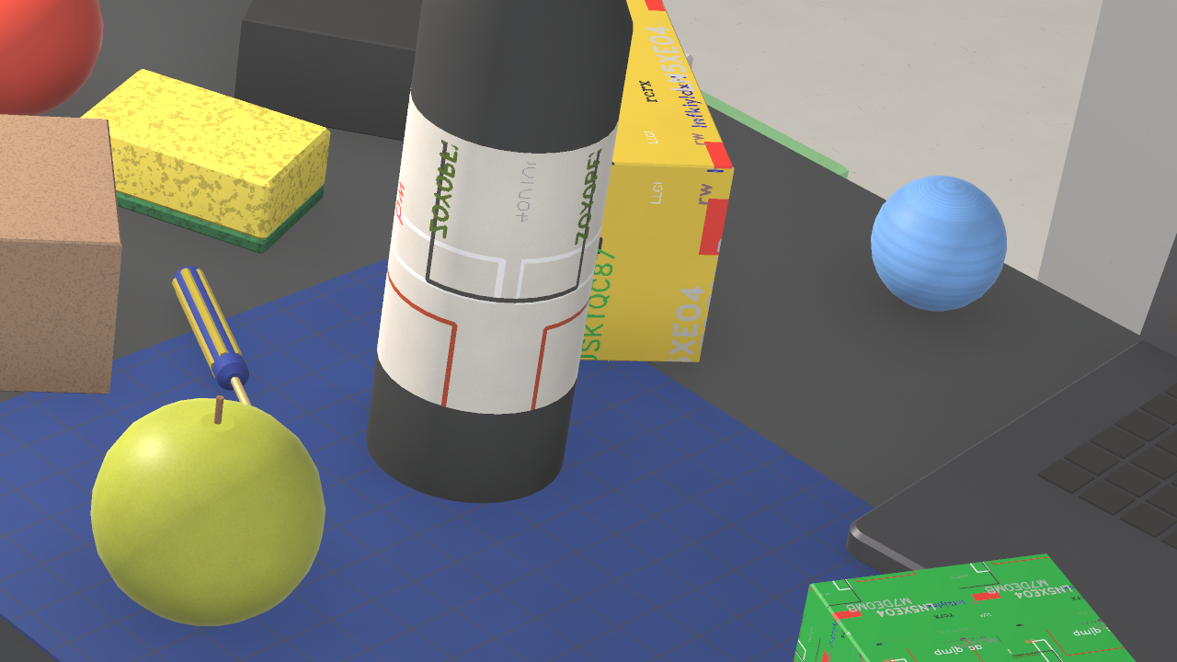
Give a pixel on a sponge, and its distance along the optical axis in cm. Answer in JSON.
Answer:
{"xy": [211, 160], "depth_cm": 150.3}

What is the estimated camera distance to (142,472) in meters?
1.249

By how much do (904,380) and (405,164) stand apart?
0.268 m

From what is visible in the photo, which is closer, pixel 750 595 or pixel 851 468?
pixel 750 595

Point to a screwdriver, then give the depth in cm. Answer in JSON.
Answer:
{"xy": [211, 330], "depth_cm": 142.7}

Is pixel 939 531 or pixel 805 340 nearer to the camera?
pixel 939 531

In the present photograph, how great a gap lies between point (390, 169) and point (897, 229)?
0.226 meters

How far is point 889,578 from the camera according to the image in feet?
4.128

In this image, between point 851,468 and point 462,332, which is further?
point 851,468

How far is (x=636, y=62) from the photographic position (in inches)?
59.11

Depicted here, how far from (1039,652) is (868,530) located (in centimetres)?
15.2

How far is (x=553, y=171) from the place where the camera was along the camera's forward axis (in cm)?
130.5

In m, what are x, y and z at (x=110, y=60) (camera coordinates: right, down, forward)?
(-0.213, -0.120, 1.637)

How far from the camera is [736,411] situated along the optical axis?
1.459m

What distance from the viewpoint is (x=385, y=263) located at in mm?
1516

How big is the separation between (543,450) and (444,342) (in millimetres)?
65

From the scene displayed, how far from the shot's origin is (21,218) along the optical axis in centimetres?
137.4

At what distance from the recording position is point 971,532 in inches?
54.43

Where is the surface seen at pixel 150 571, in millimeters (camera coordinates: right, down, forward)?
(-149, 82, 1248)
